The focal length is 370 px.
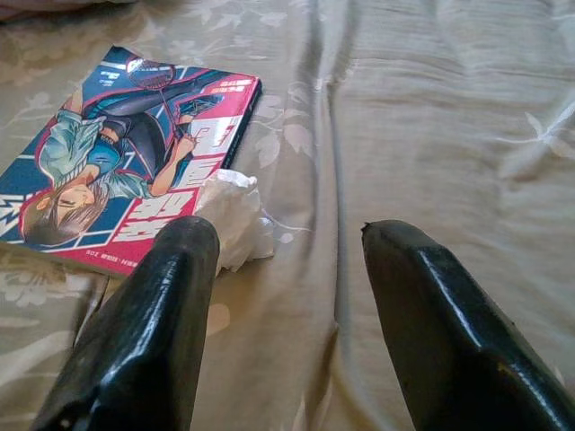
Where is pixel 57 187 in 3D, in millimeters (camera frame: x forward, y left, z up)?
(255, 162, 18)

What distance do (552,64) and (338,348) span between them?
36.9 cm

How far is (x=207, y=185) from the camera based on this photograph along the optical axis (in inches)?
8.06

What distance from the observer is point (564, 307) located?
232 millimetres

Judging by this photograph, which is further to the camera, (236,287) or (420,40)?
(420,40)

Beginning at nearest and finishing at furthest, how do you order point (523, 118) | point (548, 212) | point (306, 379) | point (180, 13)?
point (306, 379) → point (548, 212) → point (523, 118) → point (180, 13)

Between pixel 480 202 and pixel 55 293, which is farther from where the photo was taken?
pixel 480 202

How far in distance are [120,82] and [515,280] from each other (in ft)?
1.147

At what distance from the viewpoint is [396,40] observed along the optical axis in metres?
0.378

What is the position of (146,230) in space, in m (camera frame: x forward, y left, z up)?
(0.241, 0.093, -0.012)

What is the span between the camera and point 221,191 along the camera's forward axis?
0.675ft

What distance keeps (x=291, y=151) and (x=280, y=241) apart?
0.277 feet

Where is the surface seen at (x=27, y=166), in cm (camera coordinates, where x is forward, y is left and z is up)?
(26.0, 18.7, 3.4)

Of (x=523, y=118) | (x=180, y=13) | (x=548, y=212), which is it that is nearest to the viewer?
(x=548, y=212)

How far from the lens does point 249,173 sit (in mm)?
277

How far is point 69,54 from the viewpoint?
1.156 feet

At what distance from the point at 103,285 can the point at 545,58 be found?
0.458 meters

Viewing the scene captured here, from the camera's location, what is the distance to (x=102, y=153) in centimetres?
27.4

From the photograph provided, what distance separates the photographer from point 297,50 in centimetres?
36.0

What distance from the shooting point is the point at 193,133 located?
0.290 metres

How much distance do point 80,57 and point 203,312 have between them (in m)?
0.365

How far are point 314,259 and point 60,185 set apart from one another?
187mm

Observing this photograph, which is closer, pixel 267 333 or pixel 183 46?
pixel 267 333
